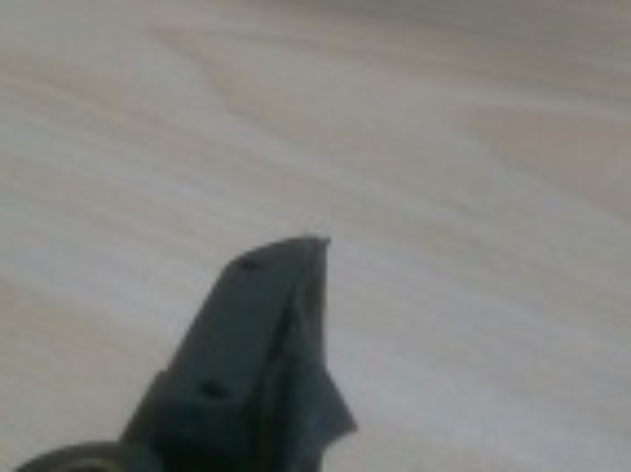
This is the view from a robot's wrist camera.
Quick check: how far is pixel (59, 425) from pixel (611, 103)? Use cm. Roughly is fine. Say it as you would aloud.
Twelve centimetres.

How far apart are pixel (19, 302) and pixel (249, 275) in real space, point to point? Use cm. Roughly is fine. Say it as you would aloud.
Twelve centimetres.

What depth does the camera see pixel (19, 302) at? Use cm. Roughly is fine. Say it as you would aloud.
Twenty-one centimetres.

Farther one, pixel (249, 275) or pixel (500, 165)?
Pixel (500, 165).

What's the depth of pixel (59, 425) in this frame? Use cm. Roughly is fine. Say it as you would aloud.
Nineteen centimetres.

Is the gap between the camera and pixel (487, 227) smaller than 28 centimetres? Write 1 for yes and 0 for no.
1

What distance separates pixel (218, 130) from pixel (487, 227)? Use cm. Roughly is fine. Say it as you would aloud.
Seven centimetres.

